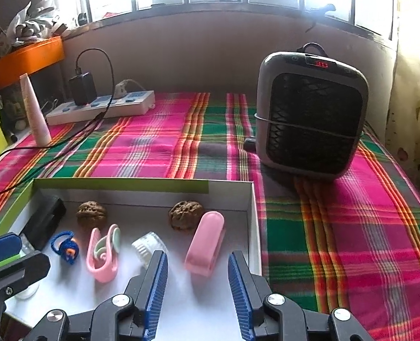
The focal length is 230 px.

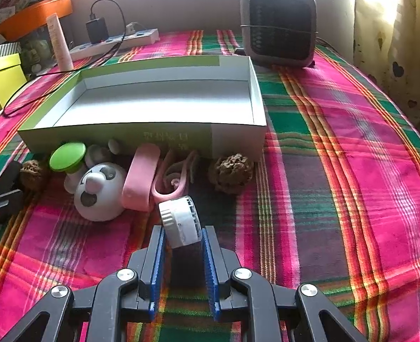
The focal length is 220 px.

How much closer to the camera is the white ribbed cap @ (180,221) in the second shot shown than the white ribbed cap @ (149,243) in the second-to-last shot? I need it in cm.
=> 3.5
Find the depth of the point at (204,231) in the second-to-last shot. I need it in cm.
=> 15.7
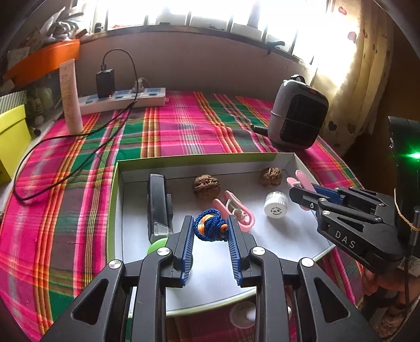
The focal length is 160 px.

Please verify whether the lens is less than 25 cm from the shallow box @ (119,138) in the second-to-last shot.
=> yes
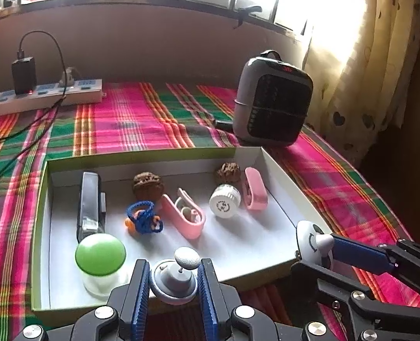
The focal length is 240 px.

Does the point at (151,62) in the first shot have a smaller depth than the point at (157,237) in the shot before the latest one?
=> no
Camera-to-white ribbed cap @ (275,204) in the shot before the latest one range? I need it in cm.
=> 16.3
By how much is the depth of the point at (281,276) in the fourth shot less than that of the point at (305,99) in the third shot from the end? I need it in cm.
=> 5.9
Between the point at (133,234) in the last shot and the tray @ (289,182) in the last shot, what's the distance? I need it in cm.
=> 16.8
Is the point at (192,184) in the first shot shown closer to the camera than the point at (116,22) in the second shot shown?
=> yes
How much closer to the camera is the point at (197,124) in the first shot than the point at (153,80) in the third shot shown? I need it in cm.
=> 8.0
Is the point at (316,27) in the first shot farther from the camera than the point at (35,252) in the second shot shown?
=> yes
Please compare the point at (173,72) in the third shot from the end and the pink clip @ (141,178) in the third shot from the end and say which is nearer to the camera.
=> pink clip @ (141,178) in the third shot from the end
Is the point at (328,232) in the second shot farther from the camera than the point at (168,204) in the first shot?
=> no
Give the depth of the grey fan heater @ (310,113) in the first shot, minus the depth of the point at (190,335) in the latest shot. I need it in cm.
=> 6.6
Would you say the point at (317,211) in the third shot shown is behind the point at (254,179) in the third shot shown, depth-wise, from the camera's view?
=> no
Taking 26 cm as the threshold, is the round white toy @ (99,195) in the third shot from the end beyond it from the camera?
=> no
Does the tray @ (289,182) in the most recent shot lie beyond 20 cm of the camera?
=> yes
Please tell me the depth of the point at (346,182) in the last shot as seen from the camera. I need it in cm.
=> 36.9
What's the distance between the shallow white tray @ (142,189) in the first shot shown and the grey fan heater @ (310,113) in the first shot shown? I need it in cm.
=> 17.5
